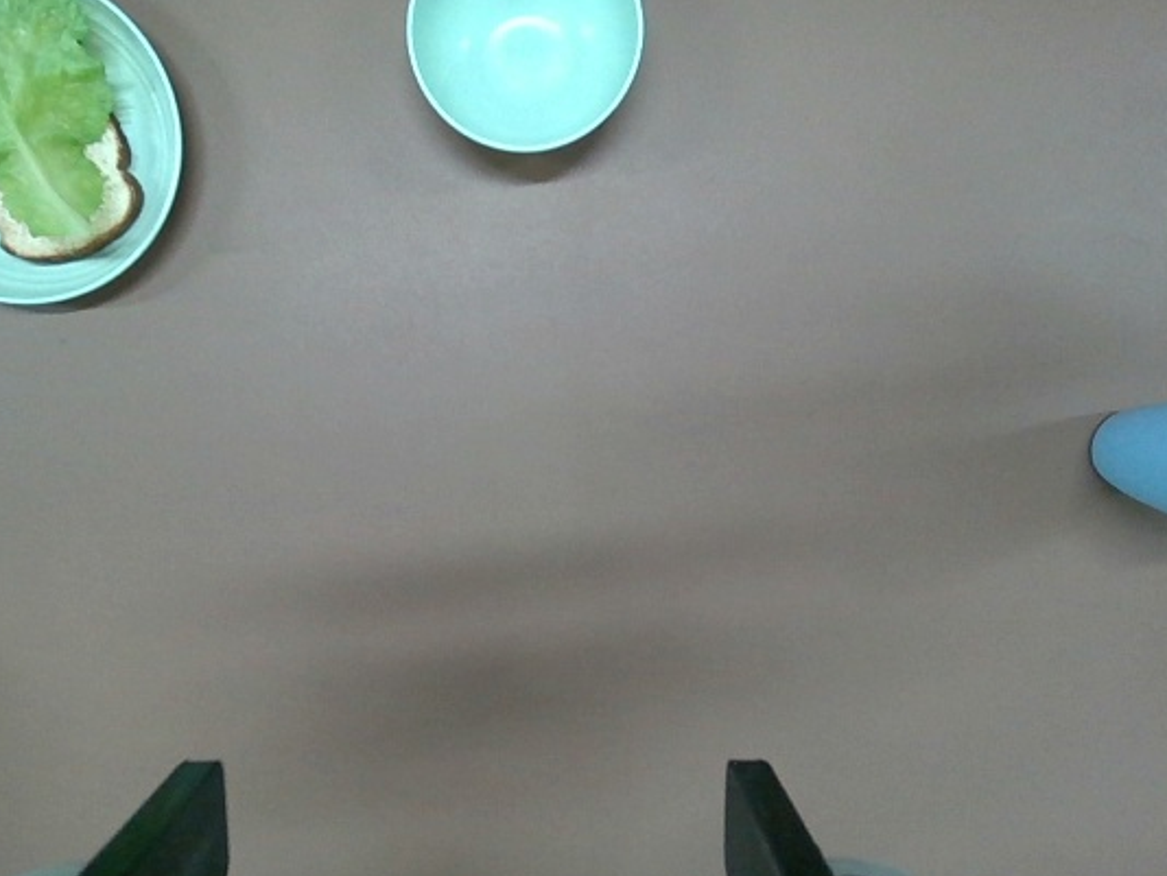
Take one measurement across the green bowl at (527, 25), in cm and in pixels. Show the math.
Real span ≈ 13.7 cm
Opposite edges: (407, 39), (641, 39)
Span in pixels = 641 - 407 = 234 px
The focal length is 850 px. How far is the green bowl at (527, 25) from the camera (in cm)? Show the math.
Depth = focal length · real span / span in pixels = 850 · 13.7 / 234 = 49.8 cm
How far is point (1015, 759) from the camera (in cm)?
59.6
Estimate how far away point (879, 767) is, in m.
0.59
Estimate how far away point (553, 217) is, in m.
0.55
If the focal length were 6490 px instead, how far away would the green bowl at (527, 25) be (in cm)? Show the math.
Depth = focal length · real span / span in pixels = 6490 · 13.7 / 234 = 380.0 cm
